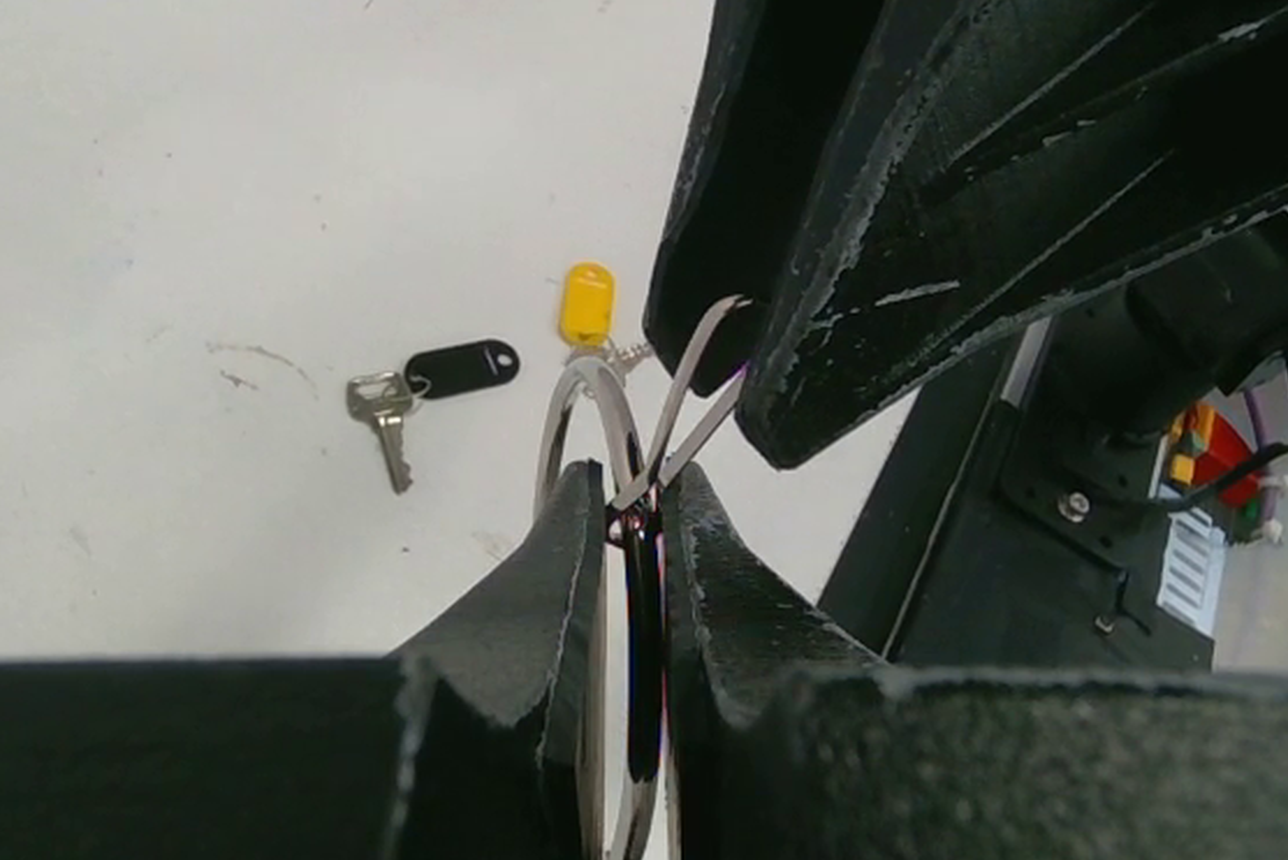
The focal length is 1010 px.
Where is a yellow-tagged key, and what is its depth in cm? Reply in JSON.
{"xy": [584, 286], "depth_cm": 45.2}
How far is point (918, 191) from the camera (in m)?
0.112
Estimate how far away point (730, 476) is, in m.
0.422
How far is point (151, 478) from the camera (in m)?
0.349
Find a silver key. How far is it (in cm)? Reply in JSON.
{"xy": [374, 395], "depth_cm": 39.2}
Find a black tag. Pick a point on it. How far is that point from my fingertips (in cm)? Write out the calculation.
Where the fingertips would meet: pixel (645, 486), depth ≈ 14.9 cm
Black tag: pixel (469, 367), depth ≈ 41.1 cm
Forward = object depth − fingertip depth = 41.1 − 14.9 = 26.2 cm
Right of the fingertips ≈ -7.5 cm
Down from the fingertips ≈ -1.6 cm
Total distance = √(forward² + right² + down²) = √(26.2² + (-7.5)² + (-1.6)²) = 27.3 cm
